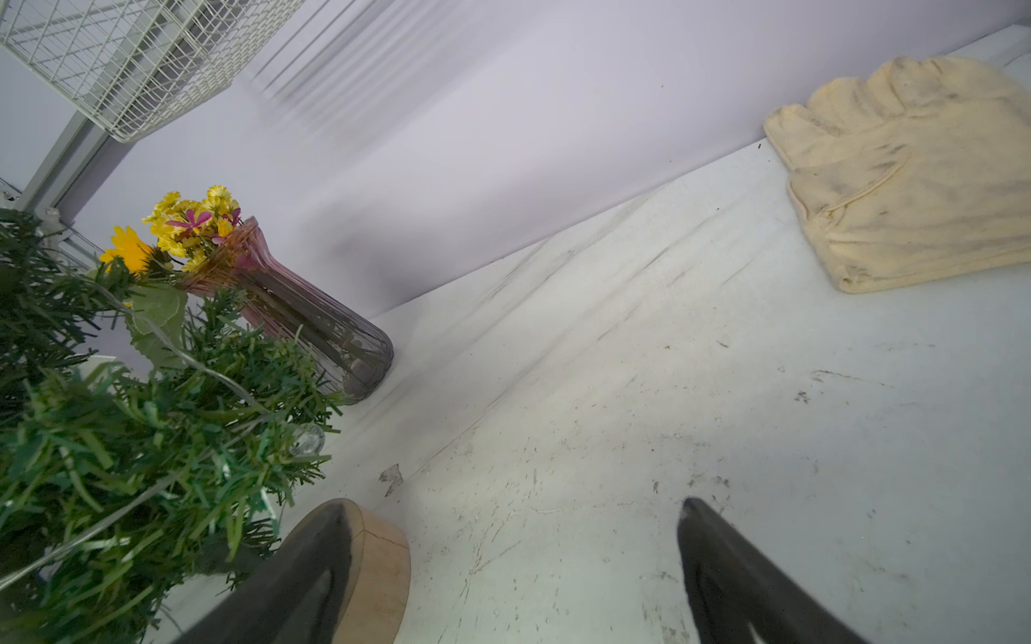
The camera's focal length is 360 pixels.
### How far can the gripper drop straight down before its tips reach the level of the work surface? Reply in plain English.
The tool tip's height over the work surface is 0.143 m.

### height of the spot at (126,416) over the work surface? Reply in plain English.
The spot at (126,416) is 0.204 m above the work surface.

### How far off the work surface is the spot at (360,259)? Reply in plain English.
Relative to the work surface, the height of the spot at (360,259) is 0.079 m.

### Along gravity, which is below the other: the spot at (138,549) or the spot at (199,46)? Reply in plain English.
Of the spot at (138,549) and the spot at (199,46), the spot at (138,549) is lower.

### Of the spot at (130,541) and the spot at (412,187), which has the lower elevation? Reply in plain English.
The one that's lower is the spot at (412,187).

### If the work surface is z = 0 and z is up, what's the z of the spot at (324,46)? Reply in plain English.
Relative to the work surface, the height of the spot at (324,46) is 0.288 m.

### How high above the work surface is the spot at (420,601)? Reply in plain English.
Measured up from the work surface, the spot at (420,601) is at 0.000 m.

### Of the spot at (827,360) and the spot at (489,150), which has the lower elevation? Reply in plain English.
Of the spot at (827,360) and the spot at (489,150), the spot at (827,360) is lower.

